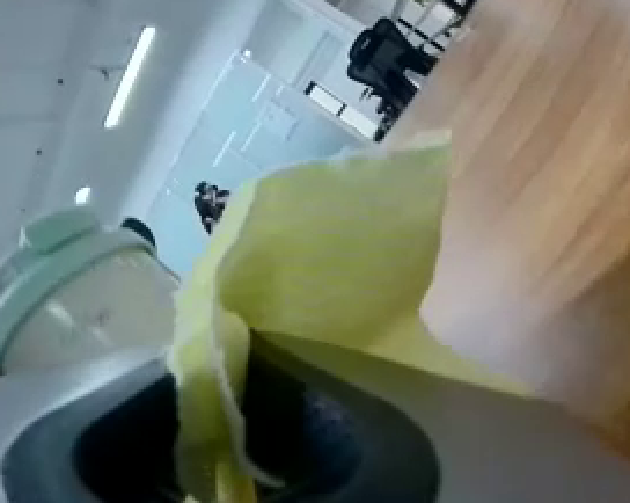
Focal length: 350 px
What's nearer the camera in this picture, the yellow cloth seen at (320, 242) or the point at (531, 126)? yellow cloth seen at (320, 242)
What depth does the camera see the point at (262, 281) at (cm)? 11
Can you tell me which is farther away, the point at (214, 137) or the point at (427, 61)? point at (214, 137)
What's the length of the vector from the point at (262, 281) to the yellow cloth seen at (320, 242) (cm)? 2
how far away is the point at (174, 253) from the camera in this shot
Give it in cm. 493
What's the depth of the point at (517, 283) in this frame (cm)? 19
